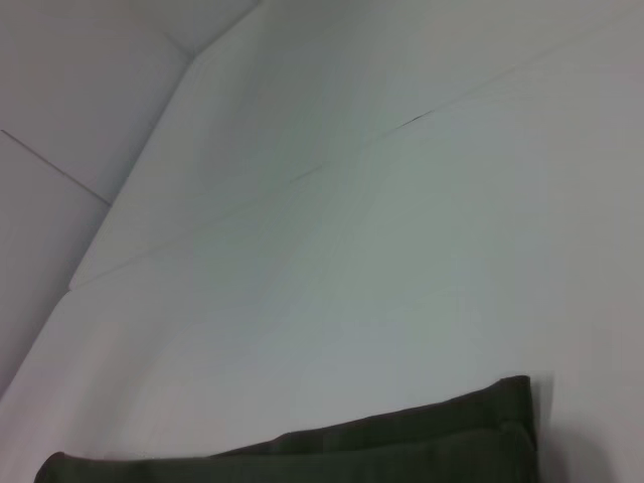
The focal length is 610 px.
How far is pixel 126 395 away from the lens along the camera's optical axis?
0.609 m

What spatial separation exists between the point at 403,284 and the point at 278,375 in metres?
0.118

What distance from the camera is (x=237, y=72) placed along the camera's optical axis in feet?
3.385

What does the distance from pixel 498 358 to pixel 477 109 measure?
0.225 m

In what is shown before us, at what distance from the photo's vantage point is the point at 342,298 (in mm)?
449

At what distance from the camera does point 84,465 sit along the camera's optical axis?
1.678 ft

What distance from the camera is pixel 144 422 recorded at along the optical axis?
1.807ft

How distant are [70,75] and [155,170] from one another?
0.258 meters

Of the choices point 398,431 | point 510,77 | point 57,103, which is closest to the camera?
point 398,431

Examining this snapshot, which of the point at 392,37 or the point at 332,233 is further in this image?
the point at 392,37

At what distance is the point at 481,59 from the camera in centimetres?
51.1

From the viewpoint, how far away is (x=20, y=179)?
1.011 meters

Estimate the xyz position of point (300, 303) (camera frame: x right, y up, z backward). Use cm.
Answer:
(-2.2, -4.7, -48.5)

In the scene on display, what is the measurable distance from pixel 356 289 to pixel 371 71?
30.3 centimetres

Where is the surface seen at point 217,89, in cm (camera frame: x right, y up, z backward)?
(-19.0, 27.0, -106.0)

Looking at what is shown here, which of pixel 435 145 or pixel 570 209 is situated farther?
pixel 435 145

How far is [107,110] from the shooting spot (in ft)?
3.772

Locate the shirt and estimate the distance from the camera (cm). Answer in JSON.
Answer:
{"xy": [303, 458], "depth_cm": 34.3}
